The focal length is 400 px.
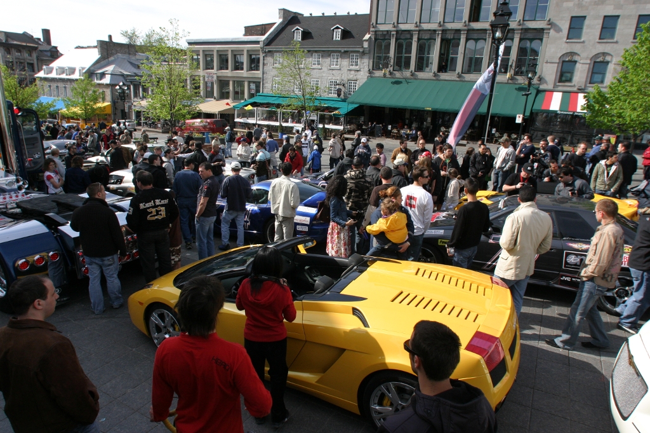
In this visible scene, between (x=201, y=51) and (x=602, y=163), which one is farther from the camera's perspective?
(x=201, y=51)

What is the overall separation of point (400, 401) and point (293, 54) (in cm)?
3670

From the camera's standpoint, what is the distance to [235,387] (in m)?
2.12

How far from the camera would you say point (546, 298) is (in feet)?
19.5

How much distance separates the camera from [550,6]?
89.9ft

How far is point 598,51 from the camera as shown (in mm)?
26266

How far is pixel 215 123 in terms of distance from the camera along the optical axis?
35.4 m

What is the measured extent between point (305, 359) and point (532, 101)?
29.8m

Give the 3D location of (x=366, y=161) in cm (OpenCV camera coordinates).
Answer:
(137, -179, 1310)

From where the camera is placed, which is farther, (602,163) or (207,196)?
(602,163)

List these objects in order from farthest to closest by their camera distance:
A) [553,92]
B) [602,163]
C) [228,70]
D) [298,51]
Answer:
[228,70]
[298,51]
[553,92]
[602,163]

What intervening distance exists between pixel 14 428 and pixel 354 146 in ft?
40.6

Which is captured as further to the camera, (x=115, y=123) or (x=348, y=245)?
(x=115, y=123)

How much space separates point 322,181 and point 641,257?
704cm

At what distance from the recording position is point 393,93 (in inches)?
1259

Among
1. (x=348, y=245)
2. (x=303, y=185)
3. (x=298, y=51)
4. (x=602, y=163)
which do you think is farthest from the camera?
(x=298, y=51)

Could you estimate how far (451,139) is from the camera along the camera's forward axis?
10602 mm

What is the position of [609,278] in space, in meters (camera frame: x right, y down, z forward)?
(2.99, 0.65, 4.20)

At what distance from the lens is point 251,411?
2.17 metres

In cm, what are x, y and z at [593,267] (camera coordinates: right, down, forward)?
(285, 54, 422)

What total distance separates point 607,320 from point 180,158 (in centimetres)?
1074

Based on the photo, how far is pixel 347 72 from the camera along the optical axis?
3562cm

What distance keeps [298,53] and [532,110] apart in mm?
19524
